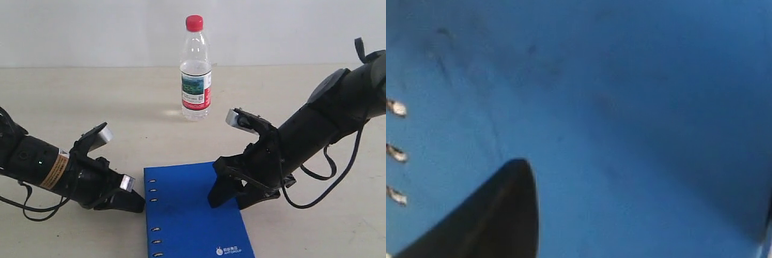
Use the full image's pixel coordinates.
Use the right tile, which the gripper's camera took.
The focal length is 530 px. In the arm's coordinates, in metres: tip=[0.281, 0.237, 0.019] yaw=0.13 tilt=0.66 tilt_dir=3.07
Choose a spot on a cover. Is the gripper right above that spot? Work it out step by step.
Cover: at (611, 11)
Going straight down, the gripper lands at: (676, 188)
Offset right in the picture: about -0.017 m
Offset up in the picture: about 0.042 m
Picture right, in the arm's axes = (cos(yaw), sin(yaw)) = (cos(0.13), sin(0.13)) = (0.992, 0.130)
Picture up, in the arm's axes = (-sin(yaw), cos(yaw)) = (-0.130, 0.992)
Move = offset right * picture right + offset up * picture up = -0.017 * (0.992, 0.130) + 0.042 * (-0.130, 0.992) = (-0.022, 0.039) m
Target = tip + move = (0.281, 0.237) + (-0.022, 0.039) = (0.259, 0.276) m
Distance to move = sqrt((-0.022)^2 + 0.039^2) = 0.045 m
Lined up (within 0.02 m)? 0.045 >= 0.02, so no
